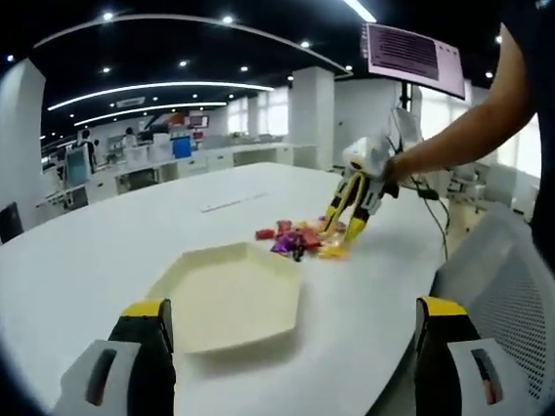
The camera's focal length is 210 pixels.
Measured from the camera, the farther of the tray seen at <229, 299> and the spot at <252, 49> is the spot at <252, 49>.
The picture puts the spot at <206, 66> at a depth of 3.930 m.
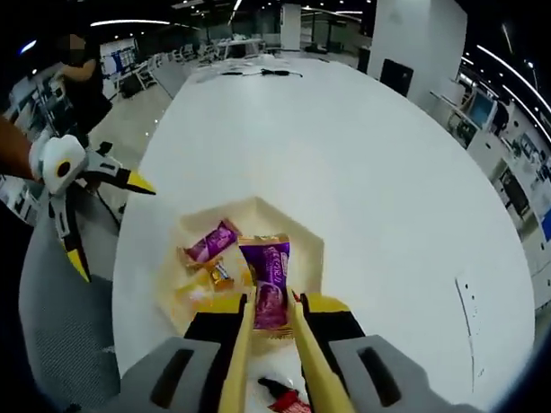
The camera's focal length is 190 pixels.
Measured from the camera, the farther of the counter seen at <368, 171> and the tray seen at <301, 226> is the counter.
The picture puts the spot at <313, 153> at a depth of 0.384 m.
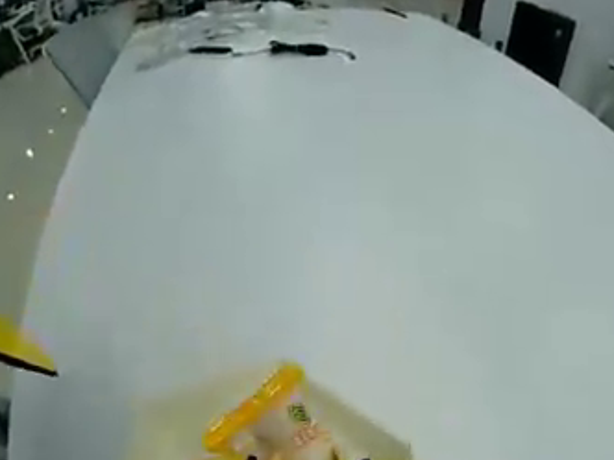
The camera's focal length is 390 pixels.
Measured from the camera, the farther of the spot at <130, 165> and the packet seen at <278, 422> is the spot at <130, 165>.
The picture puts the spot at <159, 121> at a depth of 0.633 m.
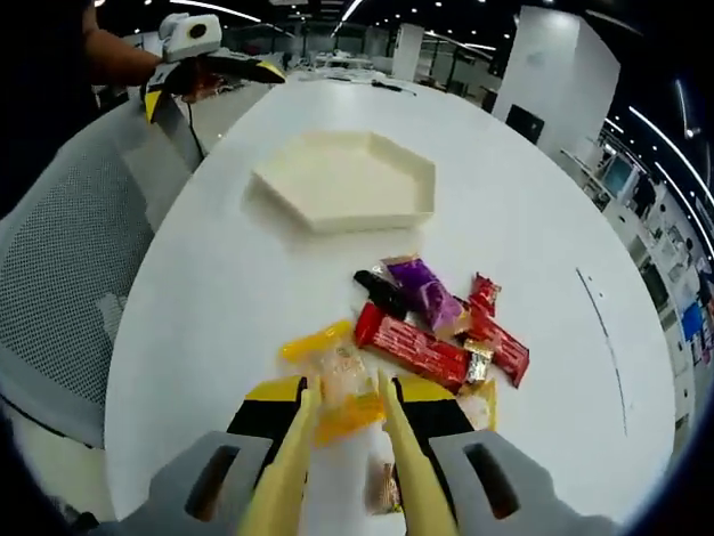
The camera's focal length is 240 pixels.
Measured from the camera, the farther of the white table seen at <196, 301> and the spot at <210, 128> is the spot at <210, 128>.
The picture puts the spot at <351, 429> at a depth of 0.121 m.
